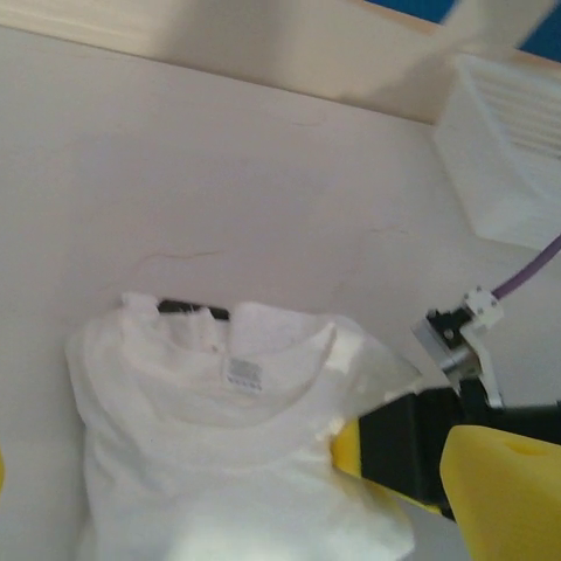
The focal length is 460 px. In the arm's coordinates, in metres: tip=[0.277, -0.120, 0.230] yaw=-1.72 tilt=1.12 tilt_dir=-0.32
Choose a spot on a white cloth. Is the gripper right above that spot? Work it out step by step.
White cloth: at (212, 417)
Where the gripper would land: (101, 555)
Gap right in the image ≈ 0.055 m
Gap up in the image ≈ 0.074 m
Image right, in the arm's axes = (cos(yaw), sin(yaw)) = (cos(-1.72), sin(-1.72)) = (-0.149, -0.989)
Image up, in the arm's axes = (-sin(yaw), cos(yaw)) = (0.989, -0.149)
Move = gap right * image right + gap up * image up = 0.055 * (-0.149, -0.989) + 0.074 * (0.989, -0.149) = (0.065, -0.065) m
Target = tip + move = (0.277, -0.120) + (0.065, -0.065) = (0.342, -0.185) m
Length of the move = sqrt(0.065^2 + (-0.065)^2) = 0.092 m
Lined up (within 0.02 m)? 0.092 >= 0.02, so no
